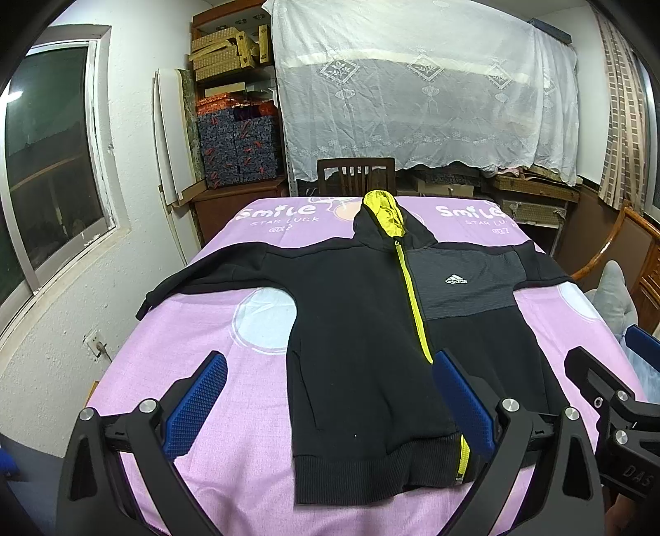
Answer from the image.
> What's the range from the camera to pixel [244, 151]?
The camera sees pixel [244, 151] at a depth of 52.5 inches.
> In this picture, how far from the camera is the wooden chair near [355, 175]? Write 'absent' for anything that's not in the picture.
In this image, the depth of the wooden chair near [355, 175] is roughly 43.3 inches.
> What depth would a depth sensor at the camera report for the black zip hoodie near [363, 330]? Write 'absent' for anything that's not in the picture.
The photo places the black zip hoodie near [363, 330] at a depth of 13.0 inches.
> Distance of pixel [500, 309] relative to pixel [517, 397]?
A string stretched from pixel [517, 397] to pixel [500, 309] would measure 6.1 inches.
